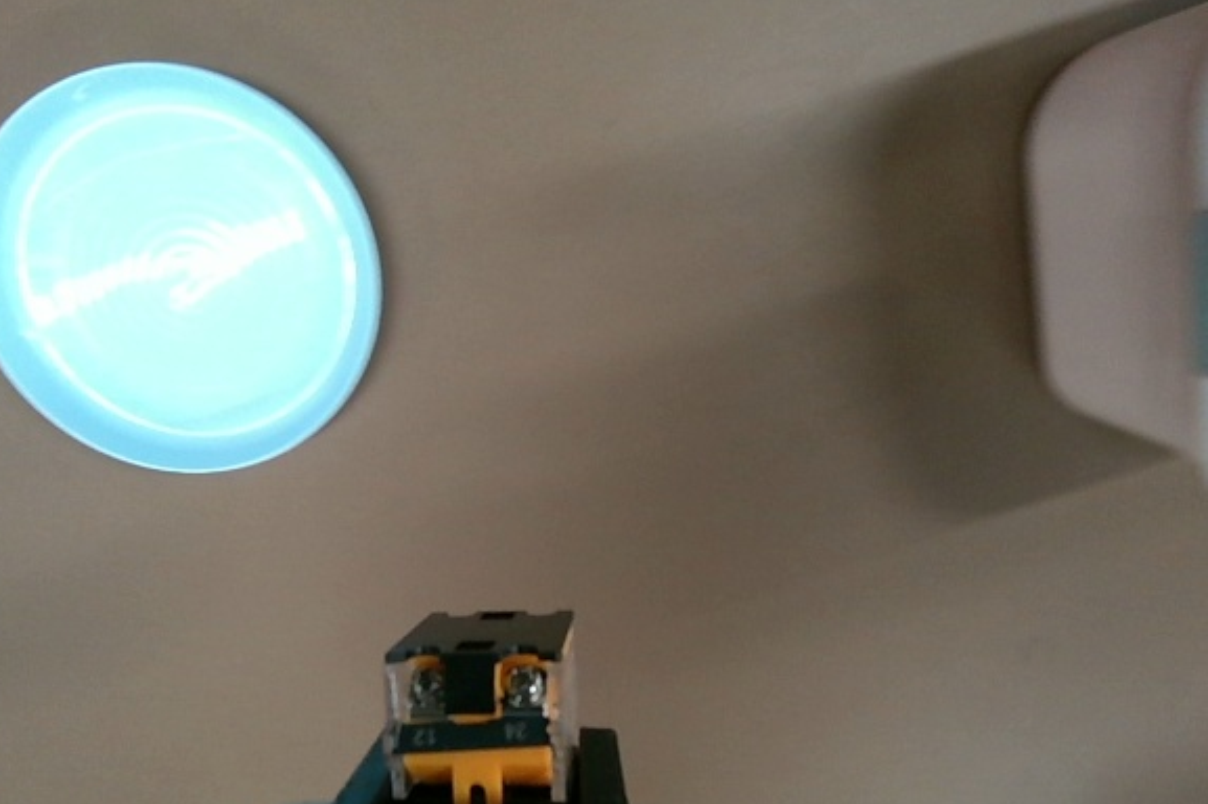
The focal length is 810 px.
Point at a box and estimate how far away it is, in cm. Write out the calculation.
Location: (1125, 258)
Edges: (1115, 38), (1115, 426)
Apparent size = 426 - 38 = 388 px
Real size ≈ 18.3 cm
Distance from the camera = focal length * real size / apparent size = 810 * 18.3 / 388 = 38.2 cm
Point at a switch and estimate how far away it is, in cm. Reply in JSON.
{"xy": [480, 706], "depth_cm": 12.9}
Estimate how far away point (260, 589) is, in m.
0.447
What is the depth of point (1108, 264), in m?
0.373
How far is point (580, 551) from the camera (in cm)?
46.4
